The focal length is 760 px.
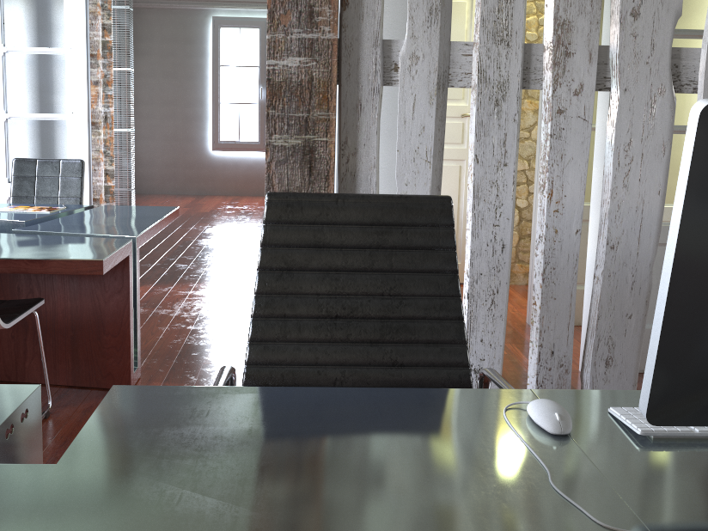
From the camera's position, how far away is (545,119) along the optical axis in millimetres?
2007

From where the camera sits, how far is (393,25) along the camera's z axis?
2183 mm

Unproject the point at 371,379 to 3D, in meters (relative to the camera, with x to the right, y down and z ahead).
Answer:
(0.04, 0.24, 1.65)

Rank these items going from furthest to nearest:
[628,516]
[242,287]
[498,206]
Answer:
[242,287], [498,206], [628,516]

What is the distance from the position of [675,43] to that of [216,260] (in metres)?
4.16

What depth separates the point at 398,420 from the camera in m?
1.17

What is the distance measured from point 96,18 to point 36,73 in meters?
0.72

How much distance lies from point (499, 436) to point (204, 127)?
1085cm

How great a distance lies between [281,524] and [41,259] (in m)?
2.18

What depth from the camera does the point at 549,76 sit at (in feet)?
6.50

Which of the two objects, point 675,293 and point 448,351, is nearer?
point 675,293

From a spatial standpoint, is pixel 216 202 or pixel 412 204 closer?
pixel 412 204

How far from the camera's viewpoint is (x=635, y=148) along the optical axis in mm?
2029

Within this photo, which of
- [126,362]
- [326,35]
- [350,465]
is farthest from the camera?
[126,362]

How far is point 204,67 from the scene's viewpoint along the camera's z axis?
11256 millimetres

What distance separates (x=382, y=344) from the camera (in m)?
1.67

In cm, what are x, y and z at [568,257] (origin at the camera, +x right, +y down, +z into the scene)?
(58, -2, 207)

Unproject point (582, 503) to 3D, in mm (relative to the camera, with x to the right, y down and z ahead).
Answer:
(274, 285, 942)

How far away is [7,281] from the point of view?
3274 mm

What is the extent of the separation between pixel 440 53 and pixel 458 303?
2.24 ft

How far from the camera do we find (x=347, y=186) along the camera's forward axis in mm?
1995

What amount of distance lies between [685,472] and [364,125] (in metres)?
1.20

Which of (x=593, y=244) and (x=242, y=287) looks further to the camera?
(x=242, y=287)
